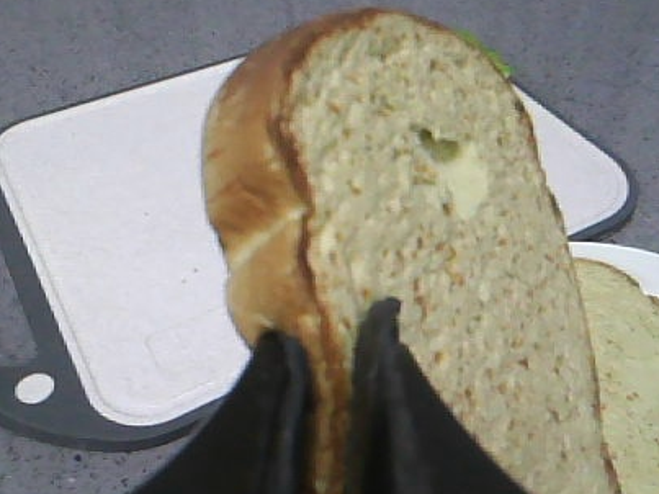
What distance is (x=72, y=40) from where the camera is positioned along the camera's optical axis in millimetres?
559

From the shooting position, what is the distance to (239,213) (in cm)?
12.4

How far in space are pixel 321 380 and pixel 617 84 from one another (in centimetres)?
45.6

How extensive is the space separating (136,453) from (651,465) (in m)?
0.20

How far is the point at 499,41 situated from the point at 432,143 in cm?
42.7

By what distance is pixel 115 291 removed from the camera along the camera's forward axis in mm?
382

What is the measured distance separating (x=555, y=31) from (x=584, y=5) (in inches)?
1.86

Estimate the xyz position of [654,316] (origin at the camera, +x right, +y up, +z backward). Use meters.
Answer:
(0.139, -0.030, -0.344)

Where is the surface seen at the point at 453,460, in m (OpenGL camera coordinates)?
(0.013, -0.022, -0.085)

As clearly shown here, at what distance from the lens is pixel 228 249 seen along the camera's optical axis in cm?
12.6

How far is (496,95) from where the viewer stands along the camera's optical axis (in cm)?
17.9

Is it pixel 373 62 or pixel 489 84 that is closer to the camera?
pixel 373 62

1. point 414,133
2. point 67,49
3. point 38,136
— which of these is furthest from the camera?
point 67,49

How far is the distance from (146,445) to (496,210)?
0.21m

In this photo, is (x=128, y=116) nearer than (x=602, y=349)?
No

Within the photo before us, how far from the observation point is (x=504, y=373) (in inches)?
6.36

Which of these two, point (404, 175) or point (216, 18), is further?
point (216, 18)

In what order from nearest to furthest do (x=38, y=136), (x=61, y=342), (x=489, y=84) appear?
(x=489, y=84), (x=61, y=342), (x=38, y=136)

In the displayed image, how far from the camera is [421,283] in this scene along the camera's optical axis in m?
0.14

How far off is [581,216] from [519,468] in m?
0.28

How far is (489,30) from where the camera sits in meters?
0.56

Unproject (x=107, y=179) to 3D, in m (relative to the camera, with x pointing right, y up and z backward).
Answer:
(-0.122, 0.037, -0.441)

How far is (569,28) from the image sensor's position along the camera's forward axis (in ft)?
1.85
